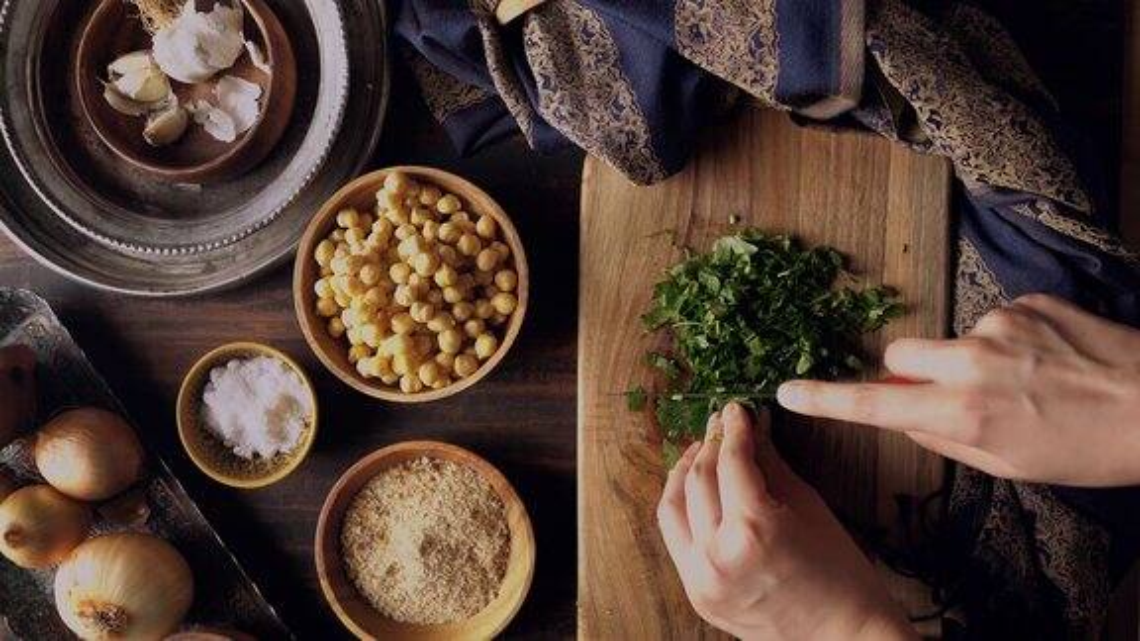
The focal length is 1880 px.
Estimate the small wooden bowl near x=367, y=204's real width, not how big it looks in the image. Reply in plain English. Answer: The breadth of the small wooden bowl near x=367, y=204 is about 124 millimetres.
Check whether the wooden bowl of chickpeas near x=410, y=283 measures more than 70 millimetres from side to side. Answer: Yep
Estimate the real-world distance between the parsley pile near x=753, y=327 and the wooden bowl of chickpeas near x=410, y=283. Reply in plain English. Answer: Measured in 3D, the distance from the parsley pile near x=753, y=327 to the wooden bowl of chickpeas near x=410, y=283 is 181 millimetres.
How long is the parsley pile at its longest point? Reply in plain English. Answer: At its longest, the parsley pile measures roughly 144 millimetres.
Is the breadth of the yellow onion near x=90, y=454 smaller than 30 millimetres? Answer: Nope
